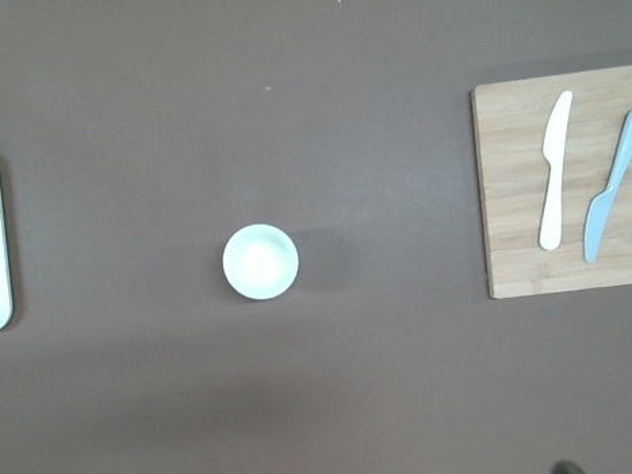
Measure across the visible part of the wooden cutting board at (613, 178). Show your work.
True size ~ 23.9 cm
Edge pixels: (601, 70), (625, 284)
Size in pixels = sqrt((625 - 601)**2 + (284 - 70)**2) = 215 px
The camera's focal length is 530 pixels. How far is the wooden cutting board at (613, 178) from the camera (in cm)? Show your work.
Distance = focal length * true size / size in pixels = 530 * 23.9 / 215 = 58.9 cm
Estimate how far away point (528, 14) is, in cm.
58.0
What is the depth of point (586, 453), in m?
0.622
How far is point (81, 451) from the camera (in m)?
0.647
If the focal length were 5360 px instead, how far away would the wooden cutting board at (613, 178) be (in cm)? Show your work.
Distance = focal length * true size / size in pixels = 5360 * 23.9 / 215 = 595.8 cm
